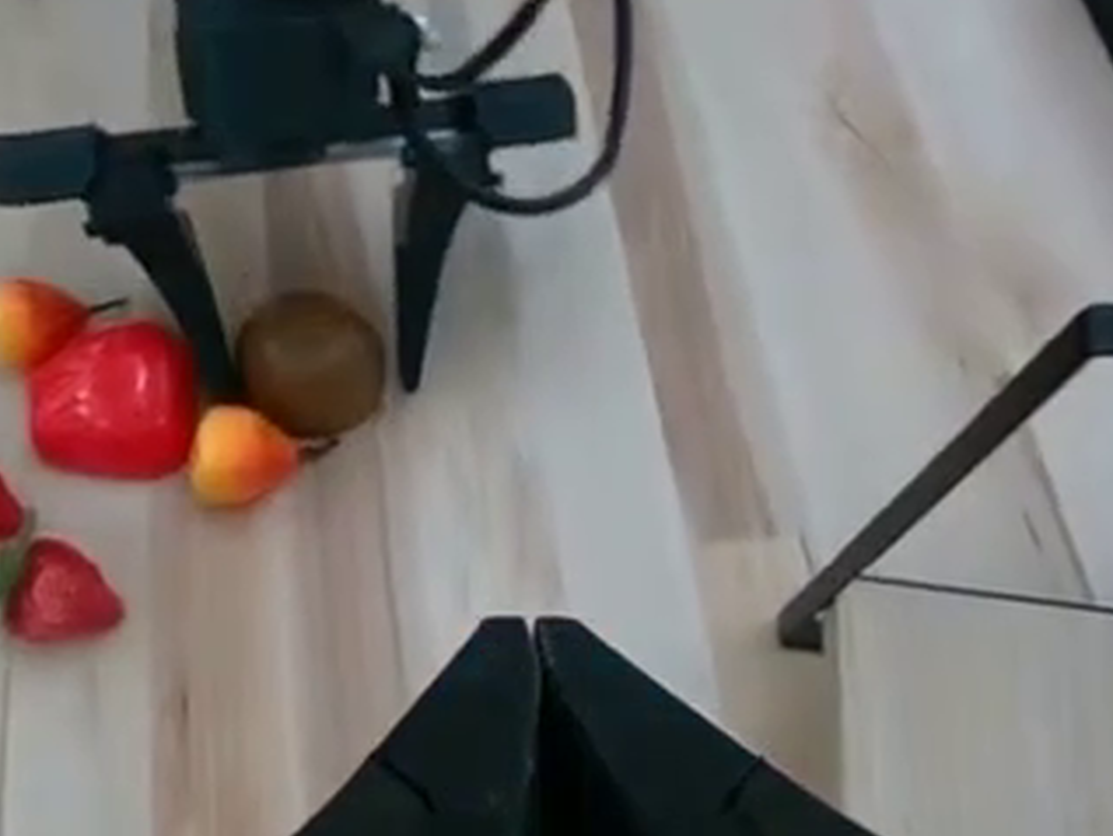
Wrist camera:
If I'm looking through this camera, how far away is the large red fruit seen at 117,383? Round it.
About 15 in
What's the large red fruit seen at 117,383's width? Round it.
About 2 in
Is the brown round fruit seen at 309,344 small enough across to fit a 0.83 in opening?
No
